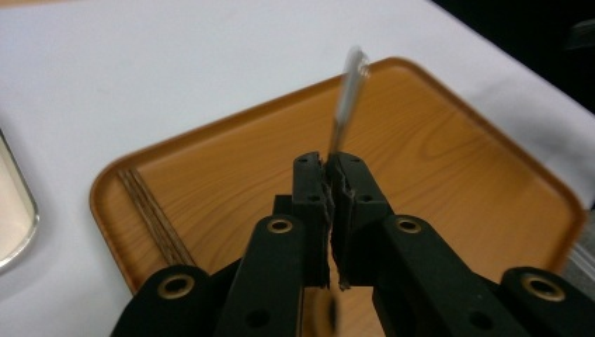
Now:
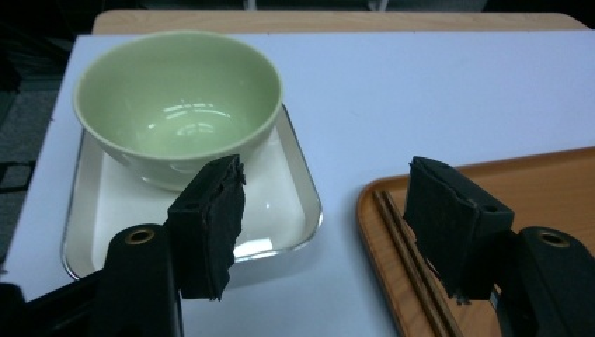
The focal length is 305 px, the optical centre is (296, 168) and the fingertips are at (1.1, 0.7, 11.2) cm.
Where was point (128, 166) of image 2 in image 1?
out of view
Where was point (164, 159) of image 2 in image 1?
out of view
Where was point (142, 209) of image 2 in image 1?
out of view
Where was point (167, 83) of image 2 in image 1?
out of view
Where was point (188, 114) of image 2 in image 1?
out of view
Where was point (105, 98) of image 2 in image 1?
out of view
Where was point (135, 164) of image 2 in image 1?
out of view
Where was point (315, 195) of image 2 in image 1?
[27, 194]
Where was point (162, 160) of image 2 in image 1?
out of view
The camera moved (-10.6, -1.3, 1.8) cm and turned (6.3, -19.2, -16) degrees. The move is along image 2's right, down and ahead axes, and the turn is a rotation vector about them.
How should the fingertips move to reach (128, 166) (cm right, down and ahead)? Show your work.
Match in image 1: out of view, so can't triangulate
Depth ≈ 16.8 cm
Right of the camera = (x - centre x) × depth / focal length = (128 - 296) × 16.8 / 305 = -9.3 cm
Down from the camera = (y - centre y) × depth / focal length = (166 - 168) × 16.8 / 305 = -0.1 cm
Offset = (right, down, depth) - fingertips = (-9.3, -0.1, 16.8) - (1.1, 0.7, 11.2) = (-10.4, -0.8, 5.6) cm
Between the fingers? no
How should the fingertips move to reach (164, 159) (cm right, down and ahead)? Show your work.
Match in image 1: out of view, so can't triangulate
Depth ≈ 15.0 cm
Right of the camera = (x - centre x) × depth / focal length = (164 - 296) × 15.0 / 305 = -6.5 cm
Down from the camera = (y - centre y) × depth / focal length = (159 - 168) × 15.0 / 305 = -0.4 cm
Offset = (right, down, depth) - fingertips = (-6.5, -0.4, 15.0) - (1.1, 0.7, 11.2) = (-7.6, -1.1, 3.8) cm
Between the fingers? no
